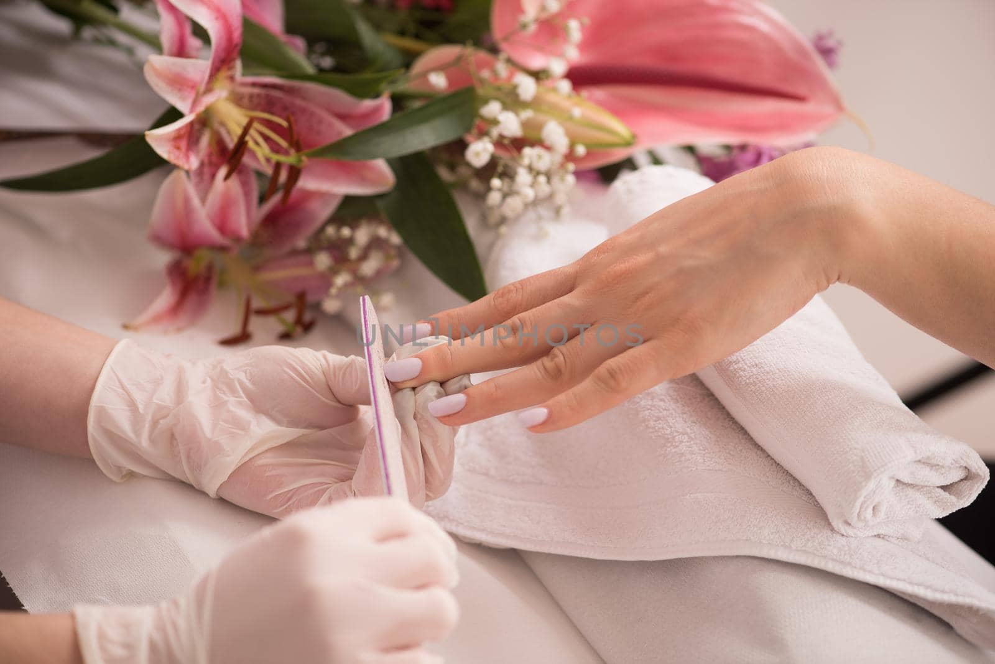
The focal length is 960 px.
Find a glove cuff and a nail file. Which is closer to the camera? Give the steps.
Glove cuff: at (124, 413), depth ~ 44.6 cm
Nail file: at (381, 405), depth ~ 38.9 cm
Depths: 38.9 < 44.6
Closer to the camera: nail file
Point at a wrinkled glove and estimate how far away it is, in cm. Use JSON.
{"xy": [258, 426], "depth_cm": 44.8}
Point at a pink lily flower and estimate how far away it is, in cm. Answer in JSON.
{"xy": [226, 235], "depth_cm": 54.3}
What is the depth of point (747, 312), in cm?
43.0
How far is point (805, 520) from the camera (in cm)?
42.5
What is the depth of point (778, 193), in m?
0.438
